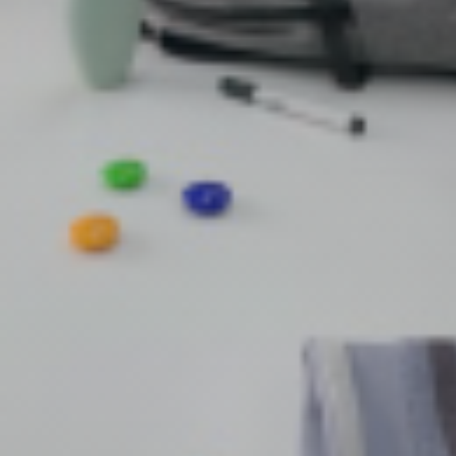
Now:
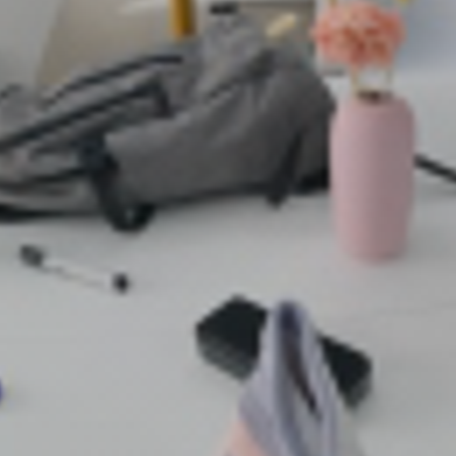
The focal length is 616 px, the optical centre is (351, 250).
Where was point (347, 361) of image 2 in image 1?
out of view
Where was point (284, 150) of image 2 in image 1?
out of view
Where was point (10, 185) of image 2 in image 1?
[212, 16]
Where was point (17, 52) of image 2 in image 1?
out of view
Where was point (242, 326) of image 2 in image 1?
out of view
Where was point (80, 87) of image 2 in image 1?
out of view
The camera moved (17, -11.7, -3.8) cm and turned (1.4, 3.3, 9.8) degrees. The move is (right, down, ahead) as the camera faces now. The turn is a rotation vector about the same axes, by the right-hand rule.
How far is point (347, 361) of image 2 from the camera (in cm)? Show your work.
In image 1: out of view, so can't triangulate
Depth: about 41.4 cm
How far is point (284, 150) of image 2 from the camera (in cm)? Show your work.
In image 1: out of view, so can't triangulate
Depth: about 65.5 cm
